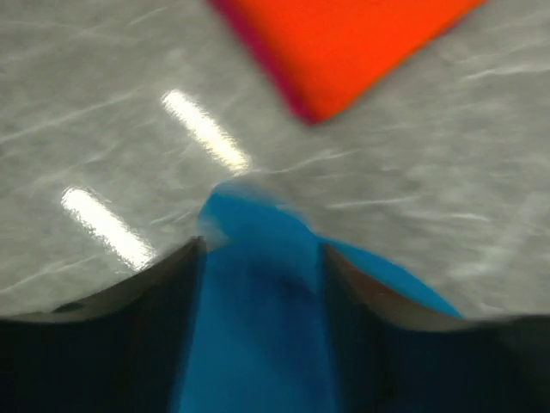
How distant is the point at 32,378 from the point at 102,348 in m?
0.03

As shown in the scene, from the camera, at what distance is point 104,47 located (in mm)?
255

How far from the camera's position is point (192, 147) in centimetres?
27.1

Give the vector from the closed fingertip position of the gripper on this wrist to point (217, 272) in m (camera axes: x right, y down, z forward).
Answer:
(-0.034, 0.027, 0.089)

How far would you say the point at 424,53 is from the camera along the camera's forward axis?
298 millimetres

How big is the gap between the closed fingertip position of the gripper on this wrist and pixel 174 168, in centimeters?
15.0

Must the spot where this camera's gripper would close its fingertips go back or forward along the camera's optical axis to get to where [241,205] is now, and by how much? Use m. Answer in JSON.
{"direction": "forward", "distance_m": 0.129}

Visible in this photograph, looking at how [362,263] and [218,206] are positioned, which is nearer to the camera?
[362,263]

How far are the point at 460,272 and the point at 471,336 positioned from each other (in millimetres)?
304

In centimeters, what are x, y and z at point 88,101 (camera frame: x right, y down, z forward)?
(-14.2, -8.2, 25.6)

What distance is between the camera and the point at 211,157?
274mm

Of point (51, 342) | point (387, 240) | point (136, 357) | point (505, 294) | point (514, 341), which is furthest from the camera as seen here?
point (505, 294)

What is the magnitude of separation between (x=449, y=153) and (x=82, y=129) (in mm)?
315

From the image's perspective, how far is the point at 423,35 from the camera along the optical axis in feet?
0.78

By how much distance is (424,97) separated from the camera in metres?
0.30

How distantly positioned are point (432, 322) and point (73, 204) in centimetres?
26.8

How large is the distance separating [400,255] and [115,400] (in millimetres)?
268

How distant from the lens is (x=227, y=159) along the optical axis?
0.28m

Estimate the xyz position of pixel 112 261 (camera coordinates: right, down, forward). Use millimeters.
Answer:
(-129, 42, 267)

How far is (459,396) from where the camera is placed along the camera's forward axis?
0.06m

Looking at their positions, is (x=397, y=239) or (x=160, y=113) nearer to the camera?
(x=160, y=113)

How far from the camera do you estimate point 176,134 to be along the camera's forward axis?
26.8 cm

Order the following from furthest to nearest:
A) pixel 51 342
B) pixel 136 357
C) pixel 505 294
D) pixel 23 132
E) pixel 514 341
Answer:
pixel 505 294 → pixel 23 132 → pixel 136 357 → pixel 51 342 → pixel 514 341

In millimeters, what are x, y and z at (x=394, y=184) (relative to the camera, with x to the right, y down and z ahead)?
(109, -22, 303)

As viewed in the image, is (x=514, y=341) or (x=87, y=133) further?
(x=87, y=133)

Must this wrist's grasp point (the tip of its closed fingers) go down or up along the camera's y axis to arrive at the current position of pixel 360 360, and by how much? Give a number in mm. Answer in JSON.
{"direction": "down", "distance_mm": 29}

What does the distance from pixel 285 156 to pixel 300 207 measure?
4.6 cm
